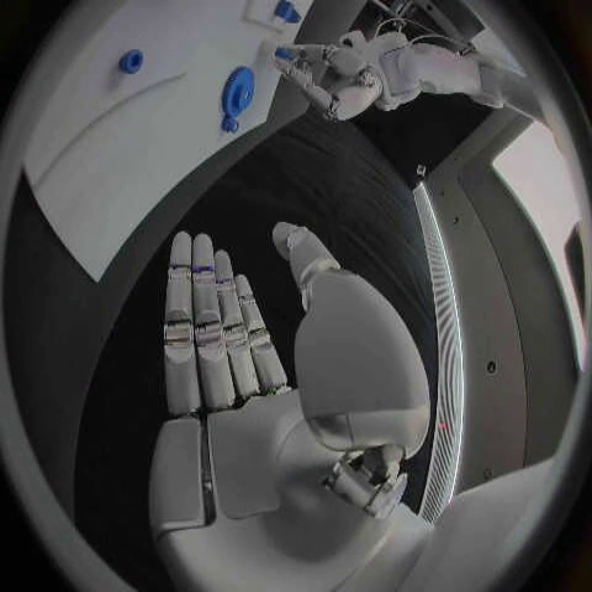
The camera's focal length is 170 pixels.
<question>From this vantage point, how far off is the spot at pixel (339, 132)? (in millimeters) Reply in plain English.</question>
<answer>Relative to the camera, the spot at pixel (339, 132) sits at a depth of 1517 mm.</answer>
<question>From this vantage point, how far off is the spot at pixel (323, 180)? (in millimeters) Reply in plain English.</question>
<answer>Relative to the camera, the spot at pixel (323, 180) sits at a depth of 1050 mm.</answer>
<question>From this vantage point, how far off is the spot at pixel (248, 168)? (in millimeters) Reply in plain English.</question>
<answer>Relative to the camera, the spot at pixel (248, 168) sits at a depth of 821 mm.</answer>
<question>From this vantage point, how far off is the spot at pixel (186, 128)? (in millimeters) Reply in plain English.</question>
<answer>Relative to the camera, the spot at pixel (186, 128) sits at a depth of 125 mm.</answer>
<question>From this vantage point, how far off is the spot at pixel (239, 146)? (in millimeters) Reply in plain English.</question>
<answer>Relative to the camera, the spot at pixel (239, 146) sits at a depth of 278 mm.</answer>
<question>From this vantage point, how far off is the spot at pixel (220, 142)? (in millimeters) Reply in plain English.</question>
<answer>Relative to the camera, the spot at pixel (220, 142) sits at a depth of 199 mm.</answer>
